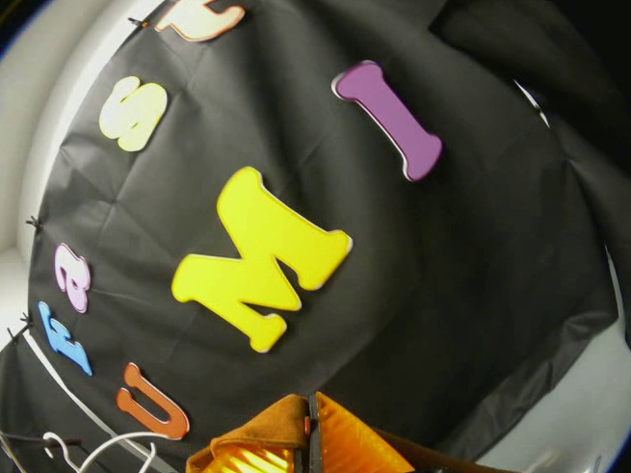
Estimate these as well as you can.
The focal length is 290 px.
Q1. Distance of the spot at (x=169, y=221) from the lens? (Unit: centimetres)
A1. 49.9 centimetres.

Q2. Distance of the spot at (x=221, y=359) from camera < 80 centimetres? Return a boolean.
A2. True

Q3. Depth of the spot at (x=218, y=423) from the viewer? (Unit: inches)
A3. 22.1 inches.

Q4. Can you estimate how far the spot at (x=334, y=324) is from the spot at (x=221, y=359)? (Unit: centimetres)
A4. 26.7 centimetres.

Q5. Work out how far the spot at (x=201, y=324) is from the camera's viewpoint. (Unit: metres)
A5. 0.546 metres.

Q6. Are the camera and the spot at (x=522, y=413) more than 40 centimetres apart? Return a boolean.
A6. True

